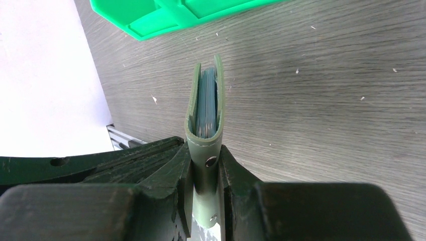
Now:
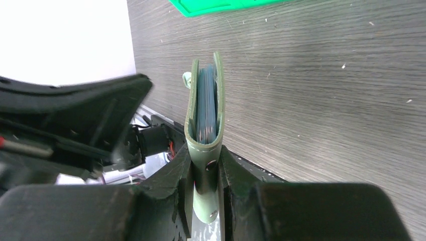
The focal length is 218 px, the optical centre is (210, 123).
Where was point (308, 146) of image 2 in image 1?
[281, 153]
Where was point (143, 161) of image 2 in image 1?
hidden
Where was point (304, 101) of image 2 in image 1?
[268, 109]
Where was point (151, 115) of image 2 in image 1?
[129, 140]
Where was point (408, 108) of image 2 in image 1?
[363, 105]
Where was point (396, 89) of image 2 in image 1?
[349, 88]
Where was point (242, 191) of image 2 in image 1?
on the gripper
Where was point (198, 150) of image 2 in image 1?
moved
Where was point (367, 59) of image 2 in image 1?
[317, 62]
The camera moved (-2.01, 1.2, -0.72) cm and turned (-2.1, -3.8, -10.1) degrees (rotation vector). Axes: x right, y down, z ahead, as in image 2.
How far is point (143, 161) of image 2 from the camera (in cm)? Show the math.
Match in image 1: hidden, so can't triangulate
Estimated depth ≈ 46.8 cm
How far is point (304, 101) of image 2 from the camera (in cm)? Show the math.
Match in image 1: (268, 109)
Lens distortion: small
With the camera's turn undone = (268, 109) rotated by (2.1, 3.8, 10.1) degrees = (286, 113)
Disparity in x = 286 - 304 = -18 px
Pixels from centre = 286 - 210 = 76 px
Depth = (focal length × move right - pixels from centre × move ahead) / disparity = (218 × (-2.01) - 76 × (-0.72)) / (-18) = (-438.18 - (-54.72)) / (-18) = -383.46 / (-18) = 21.3 cm
